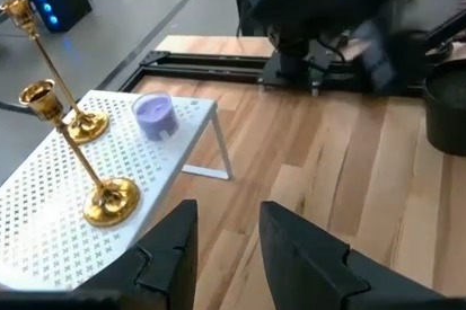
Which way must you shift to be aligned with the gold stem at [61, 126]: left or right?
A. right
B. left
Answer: B.
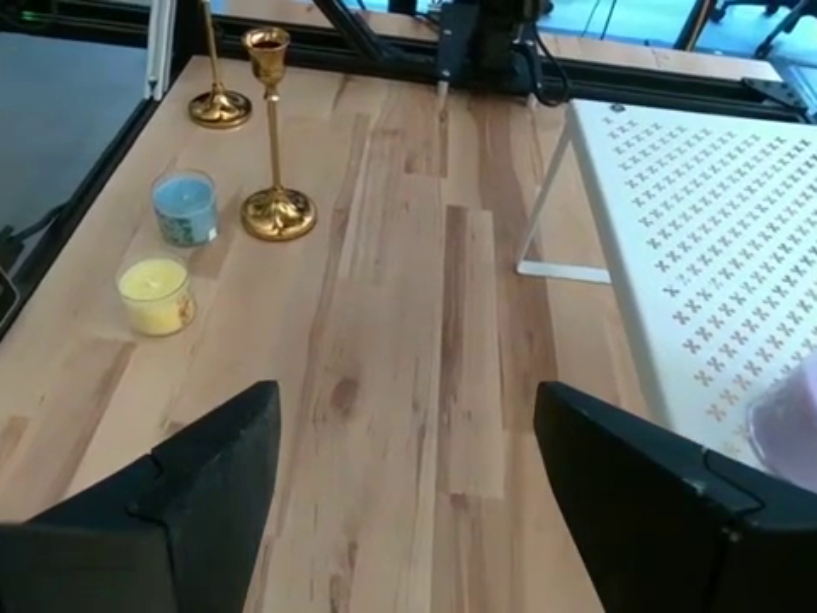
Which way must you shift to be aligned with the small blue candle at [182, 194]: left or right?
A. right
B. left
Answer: B.
